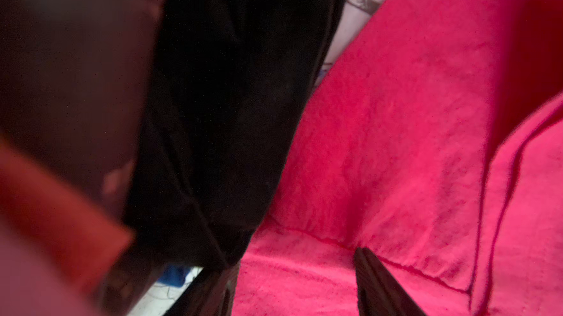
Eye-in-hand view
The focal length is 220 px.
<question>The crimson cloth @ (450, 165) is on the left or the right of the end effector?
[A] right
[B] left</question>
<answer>A</answer>
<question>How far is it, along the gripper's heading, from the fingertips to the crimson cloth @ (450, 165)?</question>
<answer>17 mm</answer>
